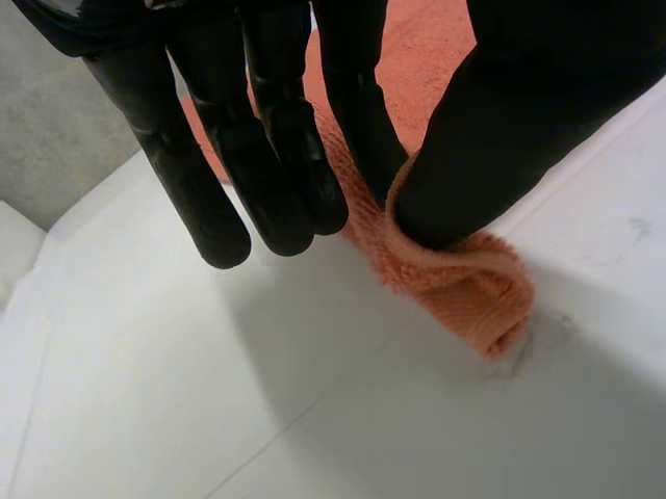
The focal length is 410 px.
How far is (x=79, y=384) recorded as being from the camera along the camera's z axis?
0.688 feet

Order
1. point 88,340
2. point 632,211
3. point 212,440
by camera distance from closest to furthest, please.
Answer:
point 632,211, point 212,440, point 88,340

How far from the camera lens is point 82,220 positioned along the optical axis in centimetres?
45.2

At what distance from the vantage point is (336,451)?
11.1 cm

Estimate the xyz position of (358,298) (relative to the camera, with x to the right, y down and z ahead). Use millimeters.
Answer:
(9, 16, 143)

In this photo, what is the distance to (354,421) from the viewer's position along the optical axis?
11.4 centimetres

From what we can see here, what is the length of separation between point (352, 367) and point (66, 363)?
19.5 centimetres

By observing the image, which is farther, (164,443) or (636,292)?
(164,443)

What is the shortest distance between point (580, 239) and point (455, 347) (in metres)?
0.046

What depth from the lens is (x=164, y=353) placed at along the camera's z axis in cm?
18.7

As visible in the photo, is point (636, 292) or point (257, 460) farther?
point (257, 460)

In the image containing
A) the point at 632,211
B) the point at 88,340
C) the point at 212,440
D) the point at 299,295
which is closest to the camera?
the point at 632,211

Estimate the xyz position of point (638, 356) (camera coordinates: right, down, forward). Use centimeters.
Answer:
(6.6, 2.2, 8.8)

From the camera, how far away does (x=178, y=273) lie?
9.13 inches

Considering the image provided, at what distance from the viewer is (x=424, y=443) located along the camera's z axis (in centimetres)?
10.0

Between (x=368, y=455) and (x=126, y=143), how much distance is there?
57.6cm

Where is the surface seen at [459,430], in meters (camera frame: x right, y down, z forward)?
(0.030, 0.043, 0.097)

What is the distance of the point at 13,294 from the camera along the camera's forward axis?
0.385 meters

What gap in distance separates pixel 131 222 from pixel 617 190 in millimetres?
341

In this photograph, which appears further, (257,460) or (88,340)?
(88,340)

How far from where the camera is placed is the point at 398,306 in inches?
5.18

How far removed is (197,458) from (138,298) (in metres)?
0.130

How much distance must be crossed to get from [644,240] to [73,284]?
0.357 metres
